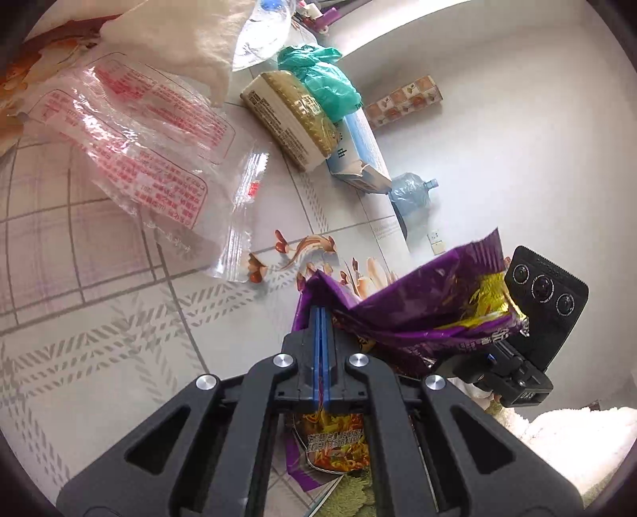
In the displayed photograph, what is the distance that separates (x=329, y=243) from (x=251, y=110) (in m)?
0.111

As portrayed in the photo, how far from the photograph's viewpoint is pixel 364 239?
0.739 ft

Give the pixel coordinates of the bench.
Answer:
(99, 318)

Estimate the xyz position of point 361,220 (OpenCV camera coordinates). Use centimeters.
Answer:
(4.0, -3.1, 23.5)

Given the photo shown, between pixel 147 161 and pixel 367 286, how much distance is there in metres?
0.178

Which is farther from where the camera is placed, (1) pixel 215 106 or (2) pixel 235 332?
(1) pixel 215 106

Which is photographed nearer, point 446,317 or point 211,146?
point 446,317

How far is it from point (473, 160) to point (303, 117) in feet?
5.515

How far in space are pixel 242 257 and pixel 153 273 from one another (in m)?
0.045

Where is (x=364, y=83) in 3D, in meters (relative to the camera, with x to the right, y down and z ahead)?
(0.288, -1.111, 1.312)

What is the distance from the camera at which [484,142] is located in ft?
4.118

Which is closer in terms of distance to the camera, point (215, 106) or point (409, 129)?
point (215, 106)

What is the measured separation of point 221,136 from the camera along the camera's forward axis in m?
0.119

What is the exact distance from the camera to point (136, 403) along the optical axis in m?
0.053

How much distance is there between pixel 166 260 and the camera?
0.267 feet

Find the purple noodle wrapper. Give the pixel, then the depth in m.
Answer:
[418,313], 0.085 m

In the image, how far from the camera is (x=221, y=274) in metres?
0.101

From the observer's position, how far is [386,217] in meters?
0.301

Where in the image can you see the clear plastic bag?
(151,158)

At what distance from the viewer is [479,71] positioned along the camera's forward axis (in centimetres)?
107.4
